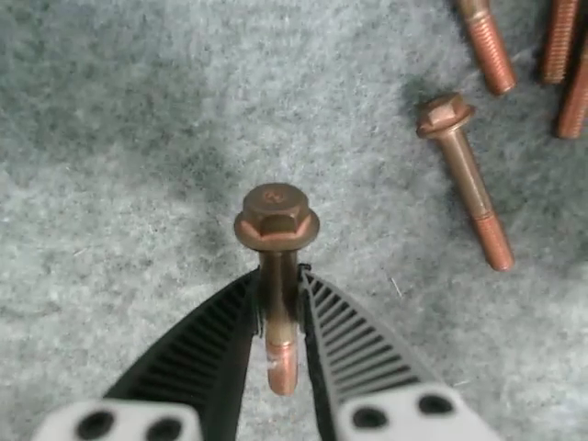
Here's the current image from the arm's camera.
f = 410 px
- Is it the case that the spot at (391, 211) is closer to the camera than the copper bolt at pixel (277, 223)?
- No
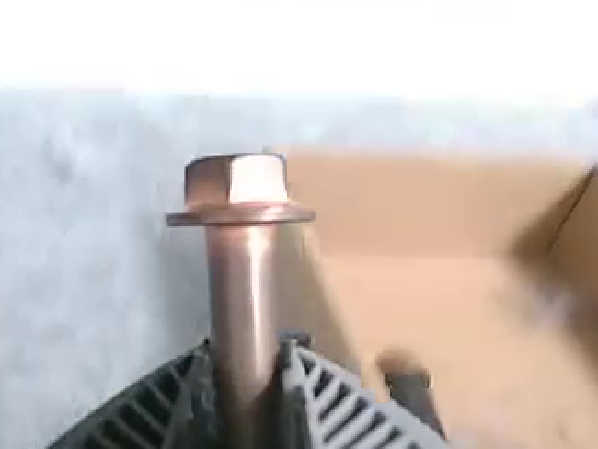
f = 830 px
- Is it the case that the spot at (391, 365) is closer to the camera than the bolt at pixel (243, 286)?
- No
